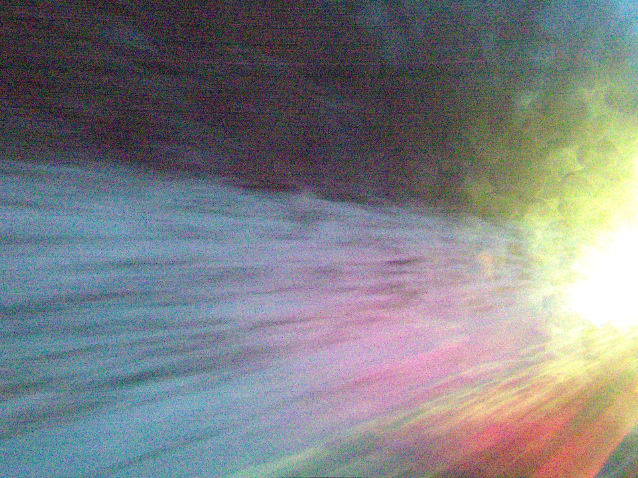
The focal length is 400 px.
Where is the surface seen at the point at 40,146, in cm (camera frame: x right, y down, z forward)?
(-339, -108, 486)

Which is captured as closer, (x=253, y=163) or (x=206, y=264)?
(x=206, y=264)

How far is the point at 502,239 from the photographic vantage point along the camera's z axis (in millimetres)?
9981

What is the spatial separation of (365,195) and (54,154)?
18.1 ft

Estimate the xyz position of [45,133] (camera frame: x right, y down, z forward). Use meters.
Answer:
(-3.42, -1.27, 5.00)

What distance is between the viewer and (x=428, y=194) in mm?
10352

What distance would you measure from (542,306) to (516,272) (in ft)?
3.70

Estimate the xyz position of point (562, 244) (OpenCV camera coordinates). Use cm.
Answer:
(741, 17, 1192)

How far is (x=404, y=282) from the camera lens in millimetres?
6130

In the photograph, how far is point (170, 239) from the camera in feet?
14.9

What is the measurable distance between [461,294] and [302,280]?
3204mm

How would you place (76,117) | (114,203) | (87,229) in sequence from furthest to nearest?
1. (76,117)
2. (114,203)
3. (87,229)

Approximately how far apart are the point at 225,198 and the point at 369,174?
13.8 ft

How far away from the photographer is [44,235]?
388cm

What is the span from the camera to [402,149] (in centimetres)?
910

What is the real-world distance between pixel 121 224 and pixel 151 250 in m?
0.51

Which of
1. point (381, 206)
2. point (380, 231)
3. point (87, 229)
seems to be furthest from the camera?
point (381, 206)

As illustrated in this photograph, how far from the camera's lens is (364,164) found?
31.9ft

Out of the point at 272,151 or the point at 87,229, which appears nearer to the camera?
the point at 87,229

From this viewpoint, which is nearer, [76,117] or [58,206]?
[58,206]

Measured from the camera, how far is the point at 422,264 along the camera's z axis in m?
6.88

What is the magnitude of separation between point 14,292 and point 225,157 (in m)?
3.94

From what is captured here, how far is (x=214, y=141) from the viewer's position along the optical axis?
7067 mm
